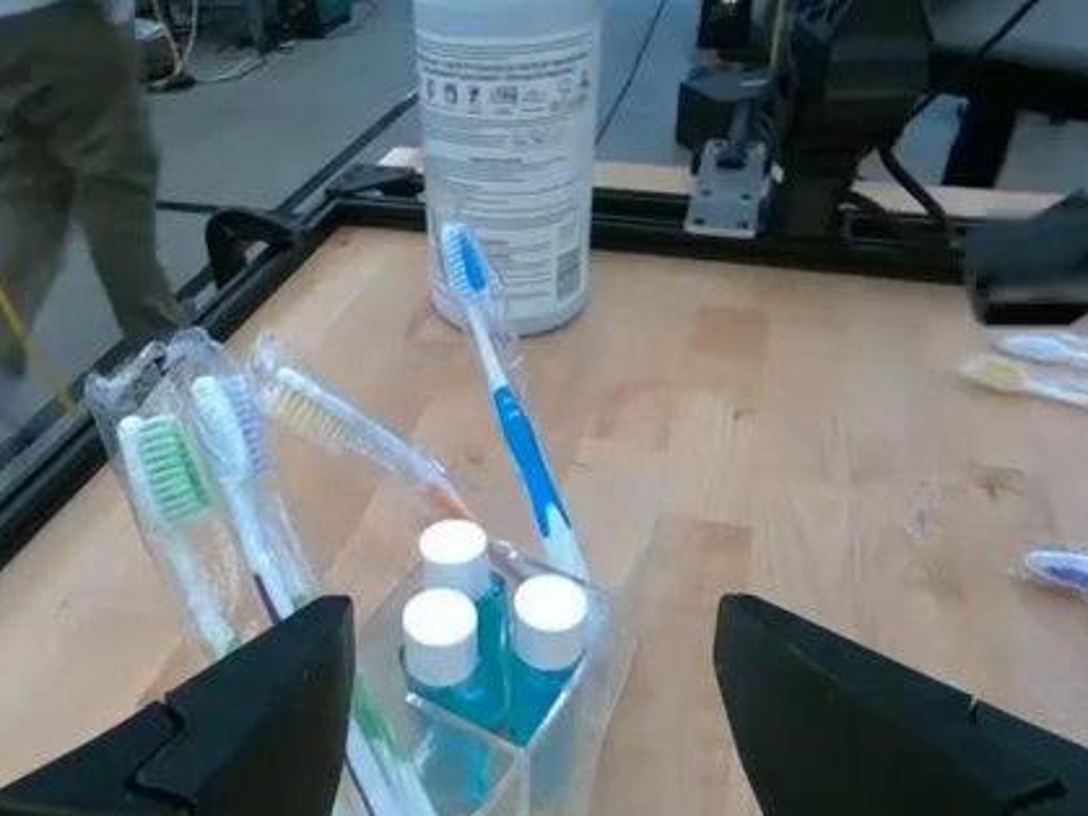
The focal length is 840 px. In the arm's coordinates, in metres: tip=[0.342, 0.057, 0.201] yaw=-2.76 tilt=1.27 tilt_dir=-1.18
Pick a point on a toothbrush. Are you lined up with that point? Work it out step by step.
Toothbrush: at (1073, 570)
Where the gripper would land if it went straight down: below the image
Error right in the image: about 0.253 m
Error up in the image: about 0.191 m
Image right, in the arm's axes = (cos(yaw), sin(yaw)) = (cos(-2.76), sin(-2.76)) = (-0.928, -0.372)
Image up, in the arm's axes = (-sin(yaw), cos(yaw)) = (0.372, -0.928)
Move = error right * image right + error up * image up = 0.253 * (-0.928, -0.372) + 0.191 * (0.372, -0.928) = (-0.164, -0.271) m
Goal = tip + move = (0.342, 0.057) + (-0.164, -0.271) = (0.178, -0.214) m
Length of the move = sqrt((-0.164)^2 + (-0.271)^2) = 0.317 m
Lined up (within 0.02 m)? 0.317 >= 0.02, so no
